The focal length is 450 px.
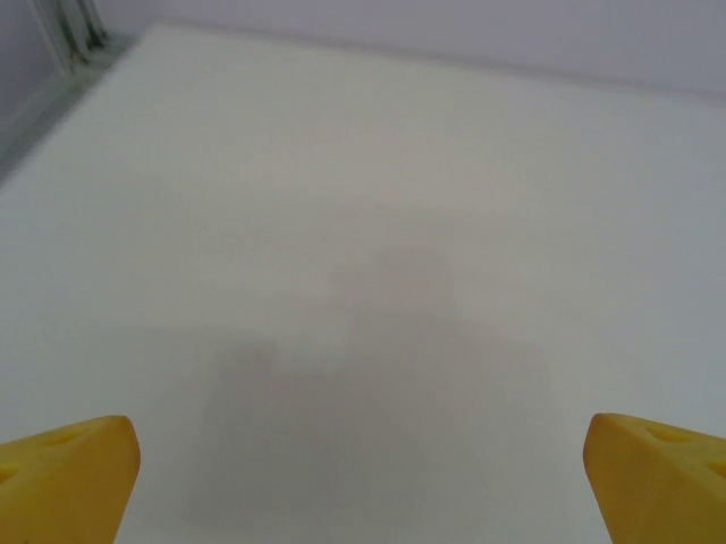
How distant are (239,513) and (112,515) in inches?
3.86

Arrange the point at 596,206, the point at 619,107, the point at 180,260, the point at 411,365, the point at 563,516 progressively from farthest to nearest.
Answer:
1. the point at 619,107
2. the point at 596,206
3. the point at 180,260
4. the point at 411,365
5. the point at 563,516

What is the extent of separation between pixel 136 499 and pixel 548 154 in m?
0.329

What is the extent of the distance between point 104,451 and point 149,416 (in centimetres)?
12.2

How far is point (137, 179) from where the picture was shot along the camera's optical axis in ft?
0.942

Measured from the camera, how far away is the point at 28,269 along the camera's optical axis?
238 millimetres

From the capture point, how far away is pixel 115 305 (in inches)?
8.93

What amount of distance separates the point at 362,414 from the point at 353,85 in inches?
11.16

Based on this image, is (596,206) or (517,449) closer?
(517,449)

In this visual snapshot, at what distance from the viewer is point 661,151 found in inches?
13.48

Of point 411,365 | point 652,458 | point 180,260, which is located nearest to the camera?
point 652,458

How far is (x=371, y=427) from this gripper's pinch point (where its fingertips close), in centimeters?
10.8

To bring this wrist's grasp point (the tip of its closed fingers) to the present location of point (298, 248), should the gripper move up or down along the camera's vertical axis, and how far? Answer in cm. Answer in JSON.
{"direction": "up", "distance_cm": 4.8}

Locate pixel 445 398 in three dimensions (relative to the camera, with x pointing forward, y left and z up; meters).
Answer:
(0.207, -0.040, -0.059)

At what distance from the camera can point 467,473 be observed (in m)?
0.186

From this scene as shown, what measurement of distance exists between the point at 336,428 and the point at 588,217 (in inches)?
8.40

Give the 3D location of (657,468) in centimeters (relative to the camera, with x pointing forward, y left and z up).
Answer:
(7.3, -4.9, -3.3)

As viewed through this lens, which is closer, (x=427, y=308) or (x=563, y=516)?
(x=563, y=516)

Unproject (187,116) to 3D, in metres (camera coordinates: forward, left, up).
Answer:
(0.334, 0.129, 0.118)

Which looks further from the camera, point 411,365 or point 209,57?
point 209,57

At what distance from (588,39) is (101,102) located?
0.409 m

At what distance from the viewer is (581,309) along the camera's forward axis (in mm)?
243

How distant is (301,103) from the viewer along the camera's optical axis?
353 mm

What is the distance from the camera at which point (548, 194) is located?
0.991 feet

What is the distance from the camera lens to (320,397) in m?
0.203

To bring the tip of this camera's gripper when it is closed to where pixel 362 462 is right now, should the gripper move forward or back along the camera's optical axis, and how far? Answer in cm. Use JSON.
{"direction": "forward", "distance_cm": 9.4}

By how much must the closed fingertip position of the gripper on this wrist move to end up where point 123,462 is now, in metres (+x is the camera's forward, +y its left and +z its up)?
(-0.004, 0.050, -0.004)
